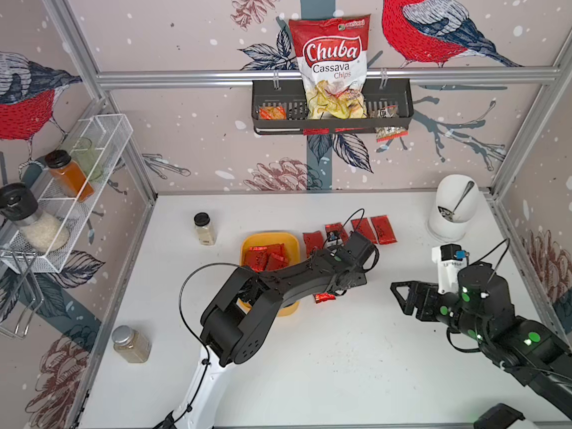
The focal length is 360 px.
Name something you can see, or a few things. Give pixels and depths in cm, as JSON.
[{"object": "green item on shelf", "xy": [86, 157], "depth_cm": 76.8}, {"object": "white utensil cup", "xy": [455, 205], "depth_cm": 105.4}, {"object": "metal spoon", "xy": [448, 215], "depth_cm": 110.2}, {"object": "black cap spice jar", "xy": [206, 231], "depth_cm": 104.4}, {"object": "black lid rice jar", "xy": [47, 235], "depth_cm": 66.2}, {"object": "orange spice bottle", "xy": [70, 179], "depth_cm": 74.6}]
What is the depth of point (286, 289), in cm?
59.5
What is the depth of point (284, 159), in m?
1.190
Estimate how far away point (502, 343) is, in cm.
52.9
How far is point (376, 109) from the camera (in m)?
0.940
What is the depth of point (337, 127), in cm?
93.0
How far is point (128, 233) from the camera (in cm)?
114.3
